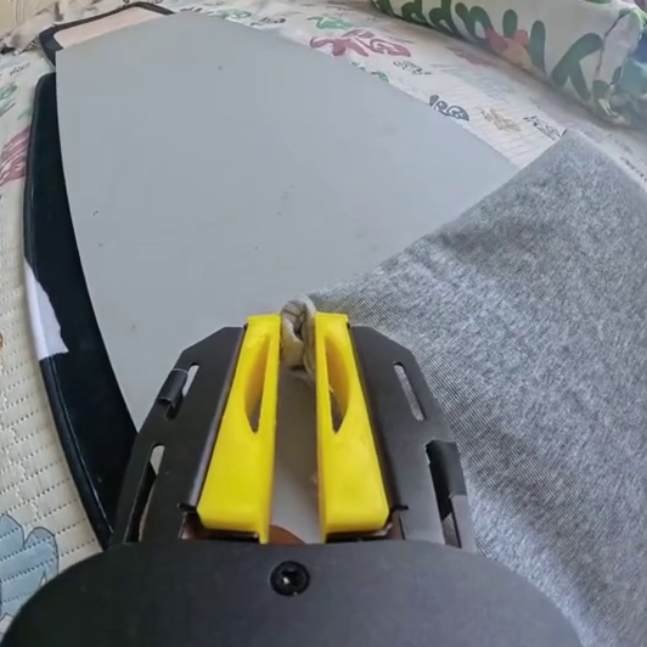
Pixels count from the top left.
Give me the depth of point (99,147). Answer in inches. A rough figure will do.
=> 16 inches
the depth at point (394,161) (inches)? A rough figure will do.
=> 17 inches
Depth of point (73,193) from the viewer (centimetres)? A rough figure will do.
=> 35 centimetres
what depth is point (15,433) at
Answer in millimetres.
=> 219 millimetres
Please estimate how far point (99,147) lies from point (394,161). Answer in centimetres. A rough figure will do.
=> 44 centimetres
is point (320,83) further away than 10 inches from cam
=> yes
